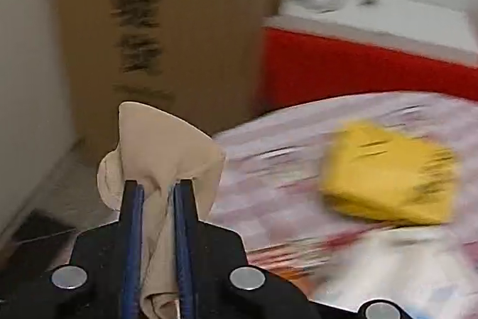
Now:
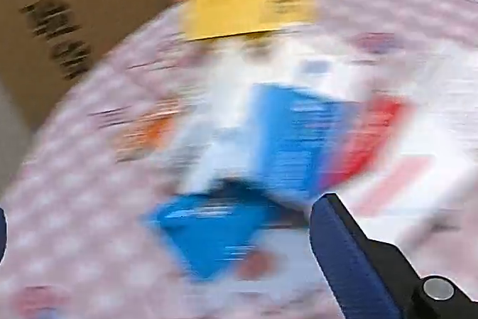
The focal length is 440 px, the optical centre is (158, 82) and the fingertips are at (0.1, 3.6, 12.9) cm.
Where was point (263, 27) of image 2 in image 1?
[403, 212]
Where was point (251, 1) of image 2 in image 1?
[400, 174]
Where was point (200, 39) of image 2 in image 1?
[336, 191]
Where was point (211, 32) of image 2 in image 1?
[348, 188]
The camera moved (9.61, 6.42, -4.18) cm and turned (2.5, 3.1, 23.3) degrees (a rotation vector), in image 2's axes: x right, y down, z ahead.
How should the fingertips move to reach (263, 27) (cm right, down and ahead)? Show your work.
Same point in image 1: (403, 212)
Lens distortion: too large to triangulate
Estimated depth ≈ 29.1 cm
Right of the camera ≈ 7.1 cm
Down from the camera ≈ -3.7 cm
Offset = (right, down, depth) - fingertips = (7.1, -3.7, 29.1) - (0.1, 3.6, 12.9) = (7.0, -7.3, 16.2) cm
Is that point where the fingertips would close? no
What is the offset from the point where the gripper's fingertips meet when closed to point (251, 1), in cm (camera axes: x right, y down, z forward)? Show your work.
Same point in image 1: (400, 174)
Lens distortion: too large to triangulate
Estimated depth ≈ 30.6 cm
Right of the camera ≈ 6.6 cm
Down from the camera ≈ -5.8 cm
Offset = (right, down, depth) - fingertips = (6.6, -5.8, 30.6) - (0.1, 3.6, 12.9) = (6.5, -9.4, 17.7) cm
Is that point where the fingertips would close? no
